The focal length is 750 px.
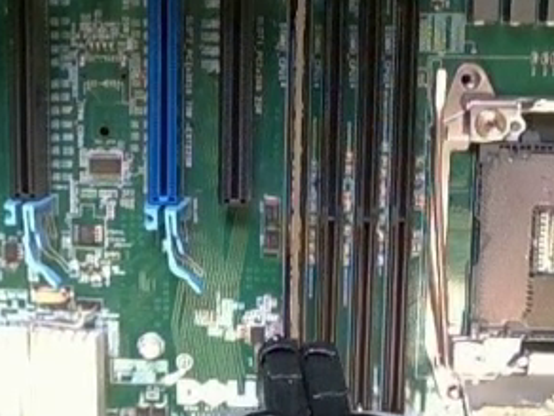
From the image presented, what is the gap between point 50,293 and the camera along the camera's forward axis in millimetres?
226

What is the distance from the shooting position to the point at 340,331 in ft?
0.746

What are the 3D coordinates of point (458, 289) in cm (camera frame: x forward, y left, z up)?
(22.6, -5.3, -2.4)

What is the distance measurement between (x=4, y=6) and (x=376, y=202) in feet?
0.406

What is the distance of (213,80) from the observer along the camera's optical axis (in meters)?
0.217

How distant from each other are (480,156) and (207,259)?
0.280ft

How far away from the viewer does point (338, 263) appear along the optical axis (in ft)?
0.735

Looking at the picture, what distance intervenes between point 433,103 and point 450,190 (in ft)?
0.085

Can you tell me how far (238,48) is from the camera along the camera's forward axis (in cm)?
21.2

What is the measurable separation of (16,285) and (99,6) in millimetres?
89

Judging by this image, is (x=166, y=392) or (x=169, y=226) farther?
(x=166, y=392)

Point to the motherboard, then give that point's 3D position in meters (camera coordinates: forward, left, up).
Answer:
(105,259), at (0.226, 0.052, -0.015)

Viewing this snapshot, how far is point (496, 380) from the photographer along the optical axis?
224 mm

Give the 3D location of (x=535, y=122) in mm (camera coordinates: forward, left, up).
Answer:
(218, -75, 25)

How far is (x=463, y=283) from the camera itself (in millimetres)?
226

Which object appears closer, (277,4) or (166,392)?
(277,4)

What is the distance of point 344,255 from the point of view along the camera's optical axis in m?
0.224
